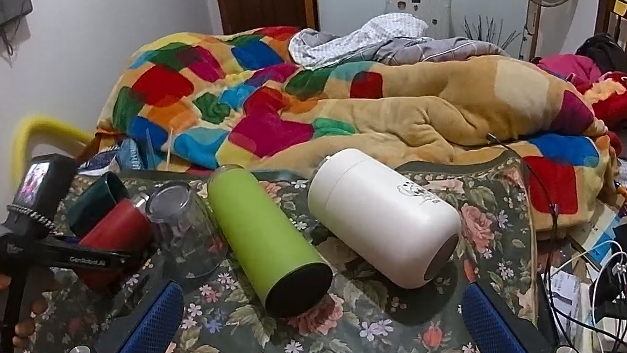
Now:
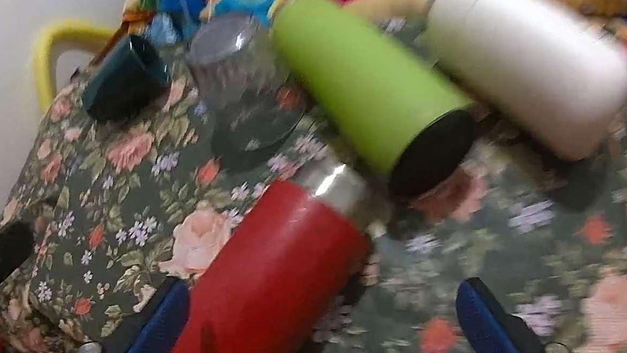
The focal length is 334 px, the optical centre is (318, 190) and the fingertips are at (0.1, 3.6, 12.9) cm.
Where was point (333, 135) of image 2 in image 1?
[241, 274]
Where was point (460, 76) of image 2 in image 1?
[332, 231]
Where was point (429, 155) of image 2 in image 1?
[292, 293]
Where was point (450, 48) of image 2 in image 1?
[321, 214]
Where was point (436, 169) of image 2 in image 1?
[302, 300]
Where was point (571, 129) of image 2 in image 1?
[399, 270]
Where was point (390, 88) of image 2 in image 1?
[270, 249]
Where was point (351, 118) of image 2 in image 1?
[248, 265]
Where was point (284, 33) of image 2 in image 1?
[213, 199]
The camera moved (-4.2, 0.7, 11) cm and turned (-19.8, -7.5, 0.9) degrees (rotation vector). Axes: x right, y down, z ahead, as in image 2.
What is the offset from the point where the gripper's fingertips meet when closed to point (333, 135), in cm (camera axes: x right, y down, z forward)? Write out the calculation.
Match in image 1: (241, 274)
Lens distortion: too large to triangulate
Depth by eye ≈ 23.2 cm
Right of the camera = (x - centre x) · depth / focal length = (333 - 318) · 23.2 / 334 = 1.0 cm
Down from the camera = (y - centre y) · depth / focal length = (135 - 190) · 23.2 / 334 = -3.8 cm
Offset = (right, down, depth) - fingertips = (1.0, -3.8, 23.2) - (0.1, 3.6, 12.9) = (0.9, -7.4, 10.3) cm
Would the fingertips close on that exact spot? no
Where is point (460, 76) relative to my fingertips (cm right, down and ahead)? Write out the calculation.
Match in image 1: (332, 231)
Lens distortion: too large to triangulate
Depth by eye ≈ 20.9 cm
Right of the camera ≈ 9.9 cm
Down from the camera ≈ -8.0 cm
Offset = (right, down, depth) - fingertips = (9.9, -8.0, 20.9) - (0.1, 3.6, 12.9) = (9.8, -11.6, 8.0) cm
Would the fingertips close on that exact spot? no
